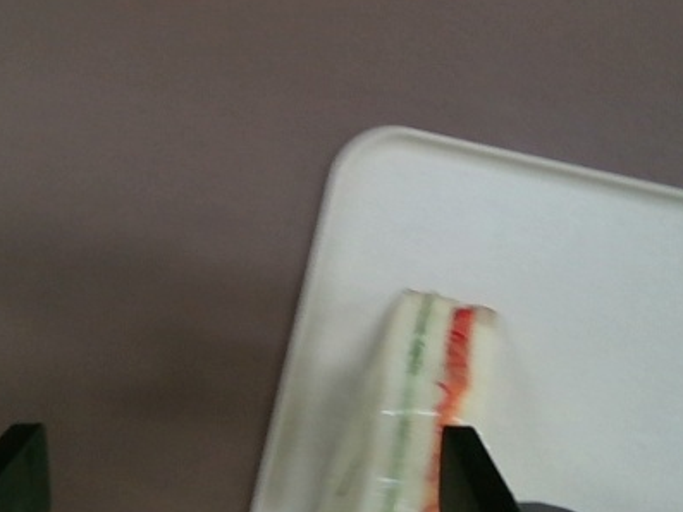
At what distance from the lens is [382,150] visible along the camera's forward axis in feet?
1.156

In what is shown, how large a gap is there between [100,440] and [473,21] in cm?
30.4

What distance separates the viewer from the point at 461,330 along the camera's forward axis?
345 mm

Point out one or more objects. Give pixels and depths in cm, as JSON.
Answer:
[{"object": "sandwich", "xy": [417, 444], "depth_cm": 29.4}, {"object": "cream tray", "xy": [673, 315], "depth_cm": 35.5}]

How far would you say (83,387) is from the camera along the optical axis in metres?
0.363

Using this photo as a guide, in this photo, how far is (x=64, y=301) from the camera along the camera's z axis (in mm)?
361

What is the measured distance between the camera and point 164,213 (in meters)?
0.359

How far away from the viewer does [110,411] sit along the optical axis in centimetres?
36.3

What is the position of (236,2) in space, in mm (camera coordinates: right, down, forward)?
(-57, -139, 354)

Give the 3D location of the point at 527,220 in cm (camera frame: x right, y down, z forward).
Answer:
(9.6, -1.9, 35.4)

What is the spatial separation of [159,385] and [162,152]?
0.419 ft

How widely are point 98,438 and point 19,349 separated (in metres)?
0.066

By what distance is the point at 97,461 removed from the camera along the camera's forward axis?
14.35 inches

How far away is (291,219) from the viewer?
35.8 centimetres

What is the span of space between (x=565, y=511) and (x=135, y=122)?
1.010 ft
